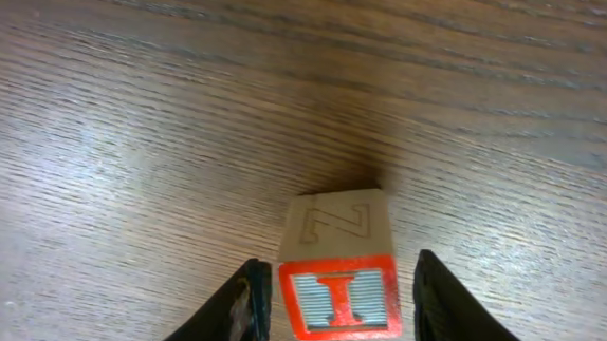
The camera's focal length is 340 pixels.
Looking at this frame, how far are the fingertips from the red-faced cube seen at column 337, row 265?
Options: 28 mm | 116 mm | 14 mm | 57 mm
14 mm
